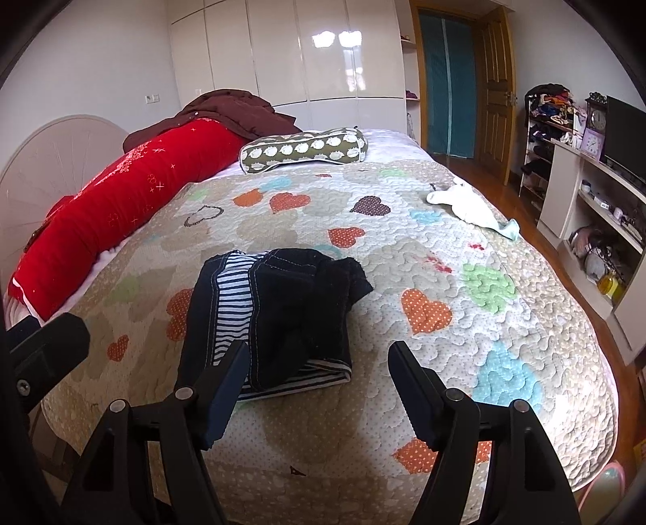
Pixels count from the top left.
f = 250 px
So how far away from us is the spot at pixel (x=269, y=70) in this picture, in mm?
approx. 1551 millimeters

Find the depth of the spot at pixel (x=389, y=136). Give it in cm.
approx. 107.1 centimeters

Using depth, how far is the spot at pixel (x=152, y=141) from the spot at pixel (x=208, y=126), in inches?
approx. 9.1 inches

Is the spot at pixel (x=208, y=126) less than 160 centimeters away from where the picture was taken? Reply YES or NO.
YES

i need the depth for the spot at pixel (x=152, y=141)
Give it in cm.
approx. 60.4 centimeters

